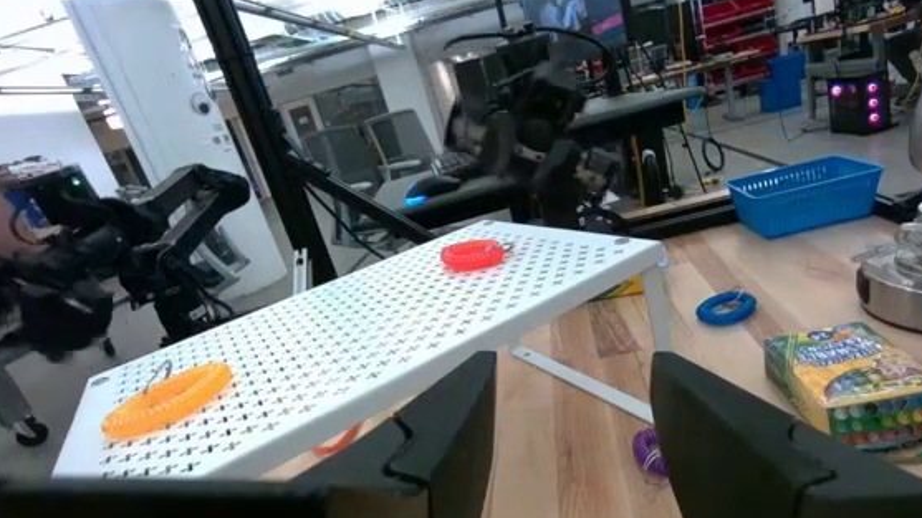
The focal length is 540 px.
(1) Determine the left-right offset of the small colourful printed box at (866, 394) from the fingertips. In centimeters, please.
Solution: 18.9 cm right
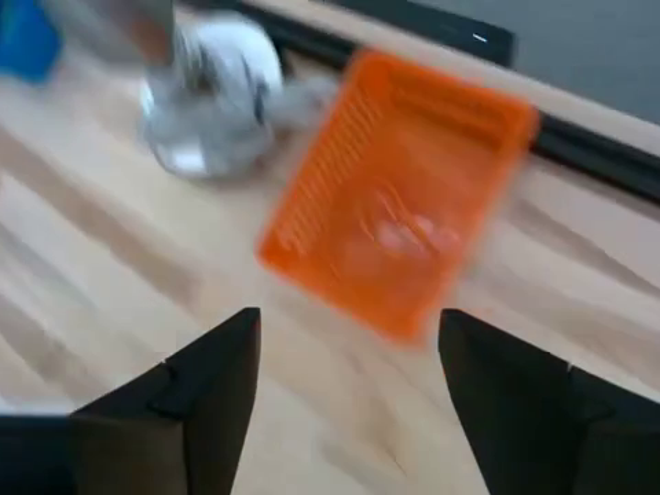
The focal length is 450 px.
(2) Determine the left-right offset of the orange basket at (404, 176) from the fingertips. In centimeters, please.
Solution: 5.7 cm right
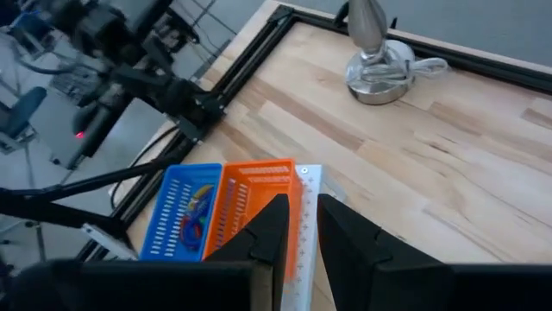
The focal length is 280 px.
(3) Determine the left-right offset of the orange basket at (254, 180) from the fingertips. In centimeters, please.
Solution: 4.4 cm left
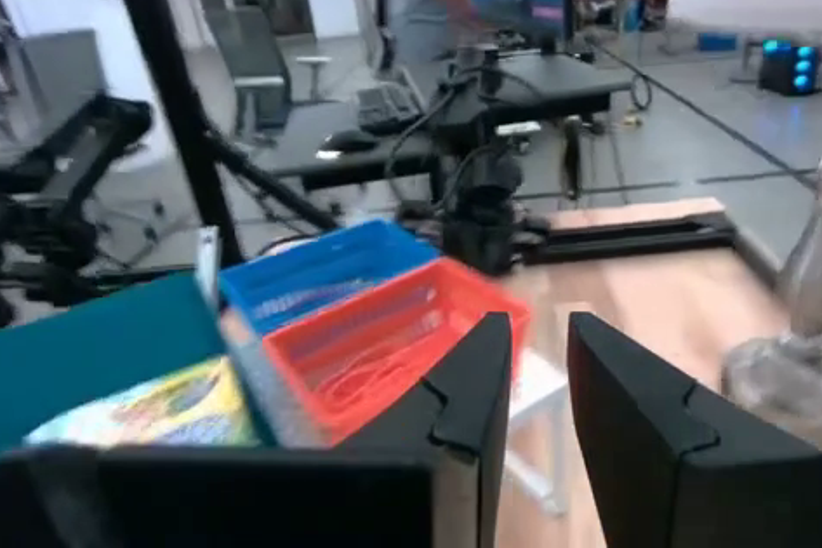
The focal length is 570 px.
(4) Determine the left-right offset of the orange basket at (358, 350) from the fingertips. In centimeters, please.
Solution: 10.5 cm left
